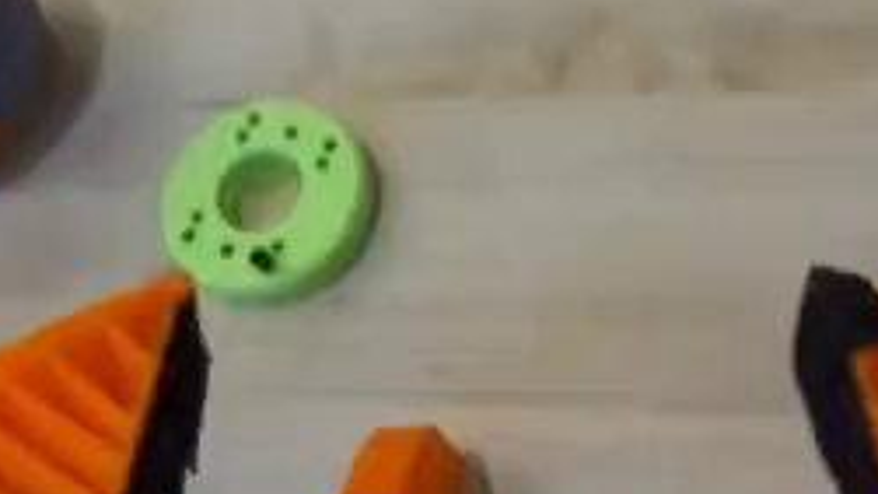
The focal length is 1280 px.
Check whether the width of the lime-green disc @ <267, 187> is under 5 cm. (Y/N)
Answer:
N
